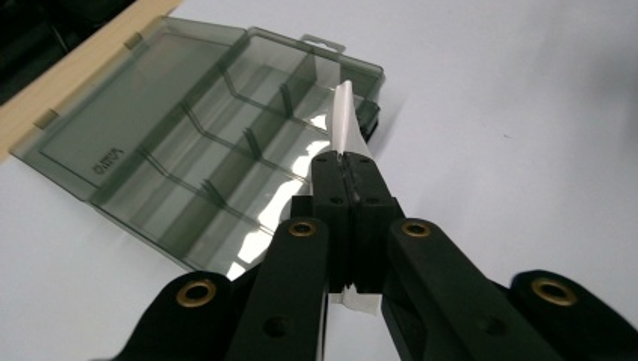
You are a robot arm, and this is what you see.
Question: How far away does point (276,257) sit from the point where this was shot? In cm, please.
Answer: 6.5

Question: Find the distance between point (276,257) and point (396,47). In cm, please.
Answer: 31.0

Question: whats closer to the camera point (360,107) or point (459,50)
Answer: point (360,107)

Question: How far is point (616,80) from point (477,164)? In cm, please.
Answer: 15.9

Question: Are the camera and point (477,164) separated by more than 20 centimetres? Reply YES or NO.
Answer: YES.

